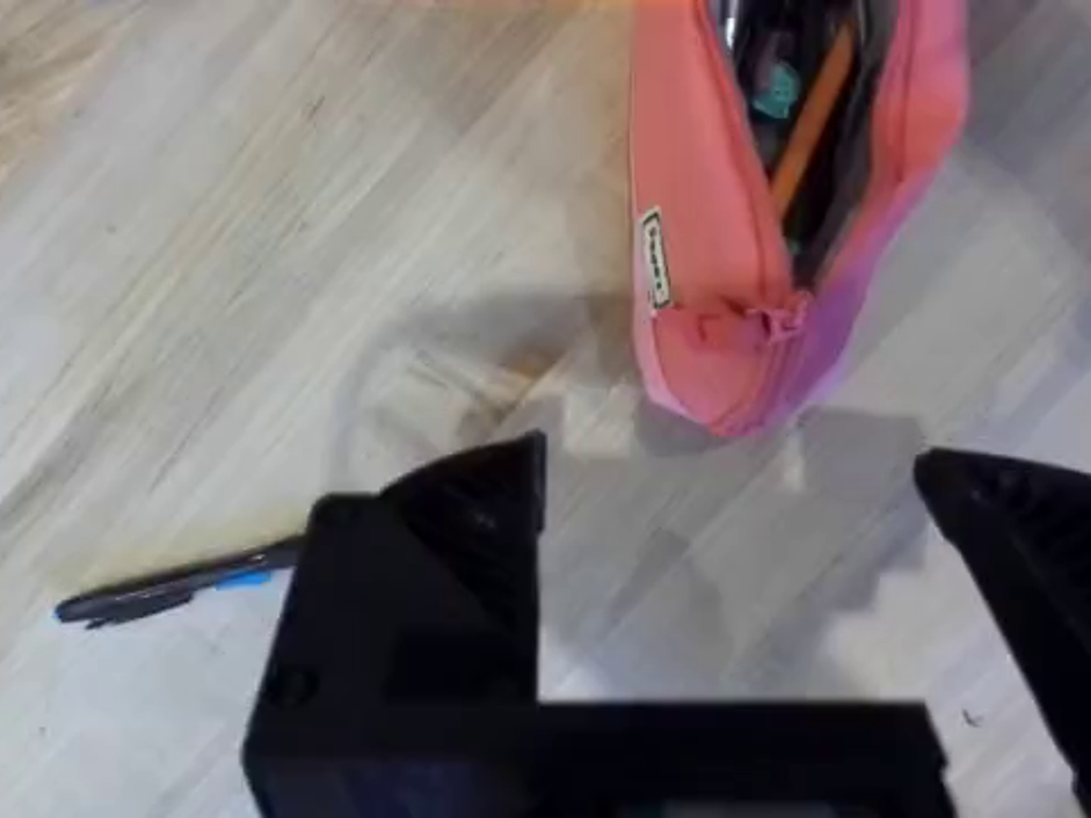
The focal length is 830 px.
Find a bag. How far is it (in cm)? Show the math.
Position in the image: (751, 276)
Edge pixels: (635, 218), (903, 218)
Apparent size = 903 - 635 = 268 px
Real size ≈ 8.8 cm
Distance from the camera = focal length * real size / apparent size = 830 * 8.8 / 268 = 27.3 cm
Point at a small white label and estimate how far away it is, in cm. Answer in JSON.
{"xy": [660, 291], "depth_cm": 29.4}
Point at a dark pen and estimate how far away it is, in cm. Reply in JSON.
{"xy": [139, 598], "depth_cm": 34.9}
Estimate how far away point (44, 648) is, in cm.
35.7
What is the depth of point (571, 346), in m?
0.342
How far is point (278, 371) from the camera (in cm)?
34.9
